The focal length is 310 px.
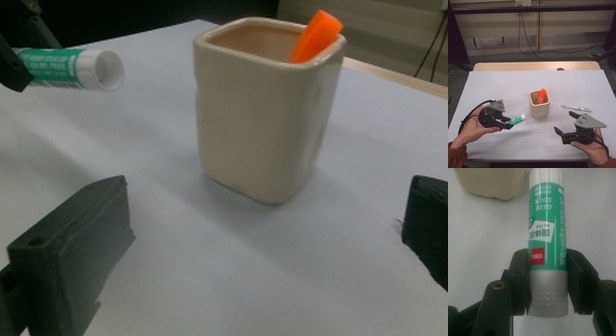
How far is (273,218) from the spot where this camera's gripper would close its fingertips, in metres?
0.109

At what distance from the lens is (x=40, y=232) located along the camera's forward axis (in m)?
0.065

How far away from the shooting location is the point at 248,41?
229 millimetres

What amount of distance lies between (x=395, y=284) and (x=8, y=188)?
27.9 centimetres

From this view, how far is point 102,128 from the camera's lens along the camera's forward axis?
0.306 metres

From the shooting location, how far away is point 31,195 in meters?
0.232

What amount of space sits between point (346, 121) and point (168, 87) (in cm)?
21.3

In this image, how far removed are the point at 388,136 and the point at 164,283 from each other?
0.252 meters

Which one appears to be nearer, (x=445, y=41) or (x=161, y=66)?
(x=161, y=66)

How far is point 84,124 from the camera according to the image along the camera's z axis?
31.1cm

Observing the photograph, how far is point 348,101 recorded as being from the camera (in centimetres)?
35.4

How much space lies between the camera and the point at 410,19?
3.917 feet

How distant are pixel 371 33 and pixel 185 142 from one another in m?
1.371

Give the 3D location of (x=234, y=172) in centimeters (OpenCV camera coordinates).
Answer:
(0.8, 0.3, 21.4)

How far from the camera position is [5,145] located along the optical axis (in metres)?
0.281

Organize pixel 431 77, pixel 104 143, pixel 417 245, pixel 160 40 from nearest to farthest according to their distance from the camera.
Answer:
pixel 417 245 < pixel 104 143 < pixel 160 40 < pixel 431 77

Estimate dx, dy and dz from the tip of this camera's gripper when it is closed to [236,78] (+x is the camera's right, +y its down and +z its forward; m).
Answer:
(-0.007, -0.057, 0.060)

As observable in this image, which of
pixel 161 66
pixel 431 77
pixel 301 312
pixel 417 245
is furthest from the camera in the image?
pixel 431 77

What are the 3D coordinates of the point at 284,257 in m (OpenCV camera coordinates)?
(0.038, 0.056, 0.190)

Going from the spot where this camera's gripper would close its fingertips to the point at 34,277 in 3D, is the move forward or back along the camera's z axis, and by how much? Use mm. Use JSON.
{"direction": "back", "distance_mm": 52}

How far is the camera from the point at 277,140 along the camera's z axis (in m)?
0.179

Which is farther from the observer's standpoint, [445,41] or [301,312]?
[445,41]

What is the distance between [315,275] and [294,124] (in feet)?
0.299

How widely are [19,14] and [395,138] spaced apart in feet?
1.089

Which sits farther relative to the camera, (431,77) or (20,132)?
(431,77)

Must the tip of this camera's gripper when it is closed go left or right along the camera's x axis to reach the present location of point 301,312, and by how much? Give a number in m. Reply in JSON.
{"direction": "right", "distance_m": 0.028}

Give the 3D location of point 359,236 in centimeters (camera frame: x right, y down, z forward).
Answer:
(9.2, 4.6, 20.2)
